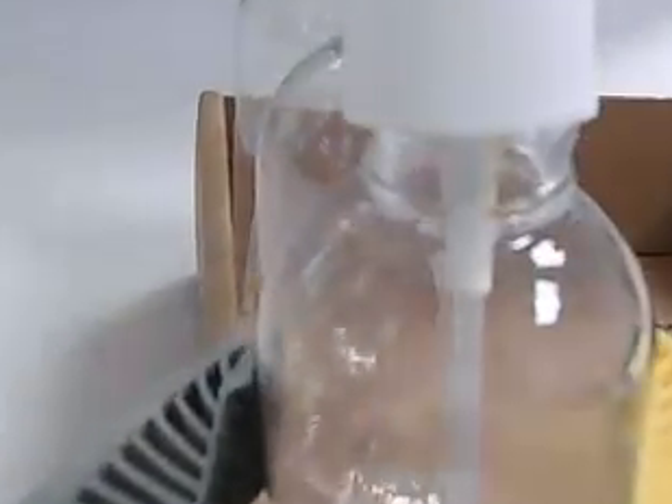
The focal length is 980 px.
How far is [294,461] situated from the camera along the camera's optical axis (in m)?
0.111

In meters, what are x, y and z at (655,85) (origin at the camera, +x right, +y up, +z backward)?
(0.125, 0.065, -0.375)

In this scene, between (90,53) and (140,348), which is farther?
(90,53)

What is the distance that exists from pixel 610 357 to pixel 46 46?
1.010ft

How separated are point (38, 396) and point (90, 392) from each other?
0.037 feet

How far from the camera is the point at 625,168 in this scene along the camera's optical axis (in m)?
0.254

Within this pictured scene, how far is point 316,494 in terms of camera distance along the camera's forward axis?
4.34 inches

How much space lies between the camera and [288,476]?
0.111 meters

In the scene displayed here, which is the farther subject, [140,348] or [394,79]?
[140,348]

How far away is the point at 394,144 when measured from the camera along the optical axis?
94mm

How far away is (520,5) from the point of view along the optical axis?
8.6cm

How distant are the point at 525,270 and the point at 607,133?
0.538 feet

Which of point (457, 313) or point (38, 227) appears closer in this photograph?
point (457, 313)

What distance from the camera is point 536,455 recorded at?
10.0cm

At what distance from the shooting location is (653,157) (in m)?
0.253

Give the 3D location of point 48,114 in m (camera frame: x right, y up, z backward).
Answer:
(-0.095, 0.046, -0.327)
